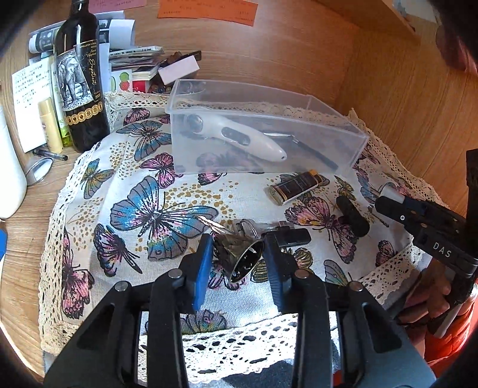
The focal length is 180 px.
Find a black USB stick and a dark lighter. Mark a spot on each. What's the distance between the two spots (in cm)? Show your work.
Black USB stick: at (291, 236), depth: about 15.0 cm
Dark lighter: at (294, 186), depth: about 19.4 cm
Difference in the image plane: about 4.7 cm
Depth difference = 19.4 - 15.0 = 4.4 cm
Straight-line distance = sqrt(difference in the image plane^2 + depth difference^2) = sqrt(4.7^2 + 4.4^2) = 6.4 cm
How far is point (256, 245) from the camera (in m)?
0.111
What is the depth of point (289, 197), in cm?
18.3
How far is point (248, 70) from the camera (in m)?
0.364
